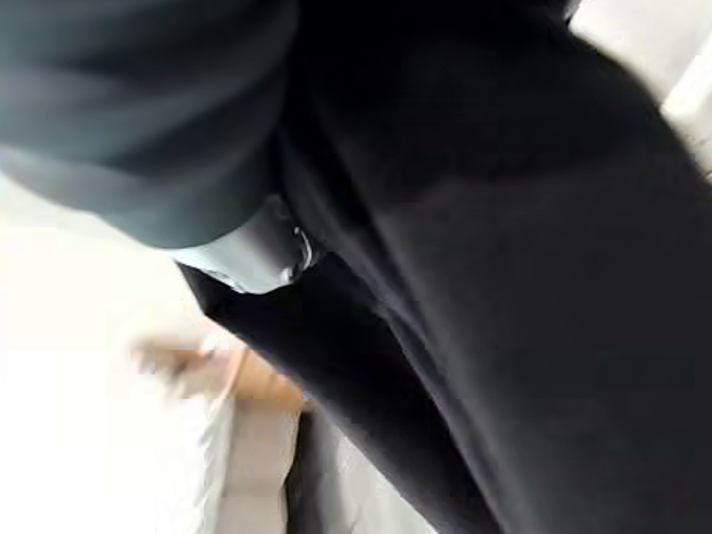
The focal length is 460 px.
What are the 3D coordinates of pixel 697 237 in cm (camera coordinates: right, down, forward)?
(6.3, -0.6, 8.2)

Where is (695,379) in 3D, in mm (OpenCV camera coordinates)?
(55, 18, 73)

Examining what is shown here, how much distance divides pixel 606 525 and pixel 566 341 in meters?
0.026

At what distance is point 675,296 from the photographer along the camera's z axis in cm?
8.1

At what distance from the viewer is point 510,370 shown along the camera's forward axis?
7.2 centimetres

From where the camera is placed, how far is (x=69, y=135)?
68 millimetres

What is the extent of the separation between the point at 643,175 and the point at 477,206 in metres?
0.034

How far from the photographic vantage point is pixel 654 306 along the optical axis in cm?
8.2

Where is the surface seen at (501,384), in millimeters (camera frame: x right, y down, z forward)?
(23, 19, 74)

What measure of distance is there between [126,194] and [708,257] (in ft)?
0.339

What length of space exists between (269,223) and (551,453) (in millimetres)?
61

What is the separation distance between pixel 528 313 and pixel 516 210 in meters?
0.023

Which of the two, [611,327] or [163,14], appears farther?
[611,327]

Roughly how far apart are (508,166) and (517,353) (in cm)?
3.9

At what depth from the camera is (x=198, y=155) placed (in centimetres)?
7.8

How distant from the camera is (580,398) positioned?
0.068 meters

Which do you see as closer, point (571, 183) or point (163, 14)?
point (163, 14)

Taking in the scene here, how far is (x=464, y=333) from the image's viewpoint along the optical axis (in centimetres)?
8.3

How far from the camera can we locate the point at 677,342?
7.8 cm

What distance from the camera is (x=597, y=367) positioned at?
7.1 cm
